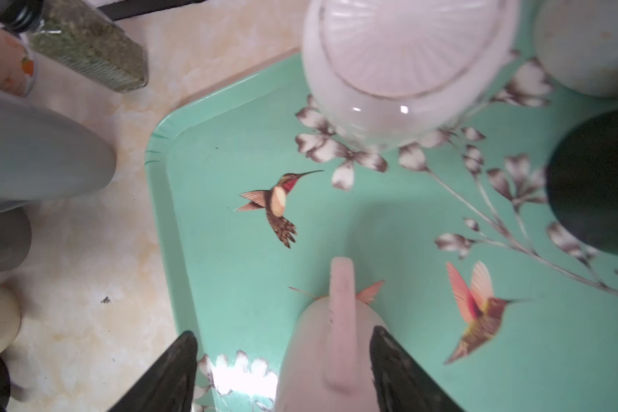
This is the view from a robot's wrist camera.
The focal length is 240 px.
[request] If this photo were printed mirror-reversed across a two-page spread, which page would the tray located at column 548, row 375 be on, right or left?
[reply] left
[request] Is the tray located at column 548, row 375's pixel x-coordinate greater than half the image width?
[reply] yes
